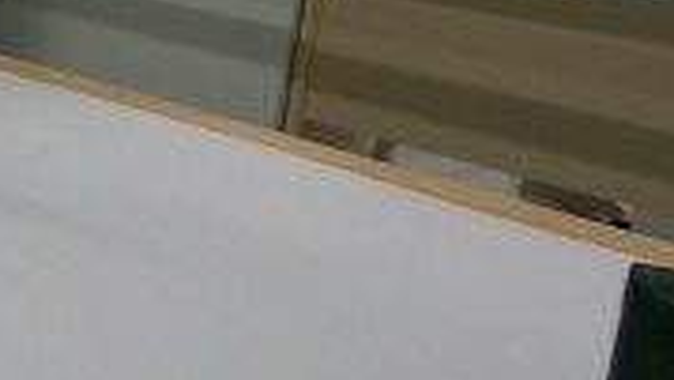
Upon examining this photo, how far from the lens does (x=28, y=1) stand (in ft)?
5.712

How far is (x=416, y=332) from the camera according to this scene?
0.316 meters

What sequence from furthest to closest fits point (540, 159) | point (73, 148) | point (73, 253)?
point (540, 159) → point (73, 148) → point (73, 253)

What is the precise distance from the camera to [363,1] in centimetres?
153.1

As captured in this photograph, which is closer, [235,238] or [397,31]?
[235,238]

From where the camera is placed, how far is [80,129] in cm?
46.0

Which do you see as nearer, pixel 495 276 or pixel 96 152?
pixel 495 276

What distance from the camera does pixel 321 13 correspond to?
1563mm

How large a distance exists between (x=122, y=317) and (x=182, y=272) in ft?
0.148

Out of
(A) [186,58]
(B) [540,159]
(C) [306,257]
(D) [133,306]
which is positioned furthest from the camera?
(A) [186,58]

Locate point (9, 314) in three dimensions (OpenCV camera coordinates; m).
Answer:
(-0.114, 0.043, 0.269)

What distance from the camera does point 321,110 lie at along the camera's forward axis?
1622 mm

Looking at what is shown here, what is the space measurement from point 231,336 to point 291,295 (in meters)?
0.043

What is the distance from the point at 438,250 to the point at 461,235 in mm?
25

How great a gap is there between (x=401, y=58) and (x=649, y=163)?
43.5cm

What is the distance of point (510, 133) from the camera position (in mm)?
1509

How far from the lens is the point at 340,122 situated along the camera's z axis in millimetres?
1612

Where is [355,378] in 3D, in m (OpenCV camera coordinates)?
(0.006, 0.063, 0.278)

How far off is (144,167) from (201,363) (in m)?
0.179

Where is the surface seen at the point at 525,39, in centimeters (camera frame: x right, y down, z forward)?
(29.5, -24.3, 145.5)

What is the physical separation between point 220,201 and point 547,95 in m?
1.151

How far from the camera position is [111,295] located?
0.295m

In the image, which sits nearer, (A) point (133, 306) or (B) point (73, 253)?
(A) point (133, 306)
